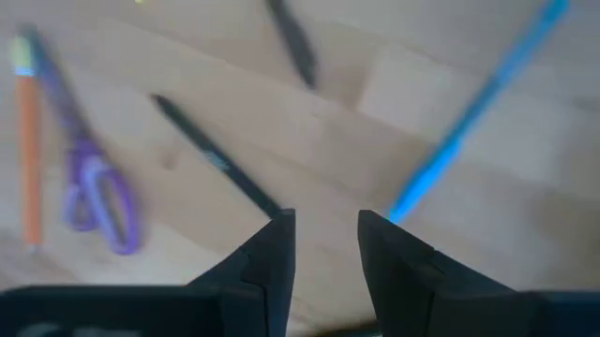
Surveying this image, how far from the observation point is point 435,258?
6.6 cm

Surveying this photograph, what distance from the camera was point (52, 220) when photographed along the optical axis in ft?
0.955

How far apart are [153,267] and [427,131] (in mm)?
247

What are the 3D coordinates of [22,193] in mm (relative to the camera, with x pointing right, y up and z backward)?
(-271, -26, -296)

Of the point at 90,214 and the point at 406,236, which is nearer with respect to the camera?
the point at 406,236

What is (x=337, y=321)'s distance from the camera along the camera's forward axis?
0.226m

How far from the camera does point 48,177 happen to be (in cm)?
28.3

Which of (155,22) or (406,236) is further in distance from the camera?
(155,22)

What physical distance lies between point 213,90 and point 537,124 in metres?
0.207

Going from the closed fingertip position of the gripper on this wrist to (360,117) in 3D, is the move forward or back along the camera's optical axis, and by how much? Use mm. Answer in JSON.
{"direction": "forward", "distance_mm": 89}

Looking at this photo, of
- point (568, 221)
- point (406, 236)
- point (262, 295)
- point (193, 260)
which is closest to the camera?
point (262, 295)

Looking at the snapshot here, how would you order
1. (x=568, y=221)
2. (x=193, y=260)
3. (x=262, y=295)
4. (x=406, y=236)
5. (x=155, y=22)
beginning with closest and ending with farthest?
(x=262, y=295)
(x=406, y=236)
(x=568, y=221)
(x=155, y=22)
(x=193, y=260)

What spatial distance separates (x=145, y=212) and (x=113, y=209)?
0.031 metres

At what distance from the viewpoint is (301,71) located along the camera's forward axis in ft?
0.666

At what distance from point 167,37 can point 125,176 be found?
11.9cm

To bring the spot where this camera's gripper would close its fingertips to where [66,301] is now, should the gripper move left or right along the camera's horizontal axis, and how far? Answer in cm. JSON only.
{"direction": "left", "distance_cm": 3.8}

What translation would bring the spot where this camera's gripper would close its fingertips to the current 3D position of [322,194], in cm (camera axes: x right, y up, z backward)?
(0.5, 0.0, -10.4)

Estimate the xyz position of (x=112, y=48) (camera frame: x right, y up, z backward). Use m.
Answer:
(-0.149, 0.095, -0.240)

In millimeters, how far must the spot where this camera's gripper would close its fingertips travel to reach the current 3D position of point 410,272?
50

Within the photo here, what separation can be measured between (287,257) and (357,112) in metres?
0.142

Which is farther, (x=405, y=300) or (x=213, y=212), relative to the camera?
(x=213, y=212)

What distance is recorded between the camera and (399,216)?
7.90 inches

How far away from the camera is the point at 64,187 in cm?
28.0

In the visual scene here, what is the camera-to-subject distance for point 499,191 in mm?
183

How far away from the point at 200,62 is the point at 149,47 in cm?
4.5

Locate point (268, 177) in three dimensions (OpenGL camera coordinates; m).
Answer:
(-0.022, -0.007, -0.222)

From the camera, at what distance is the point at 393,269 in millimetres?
69
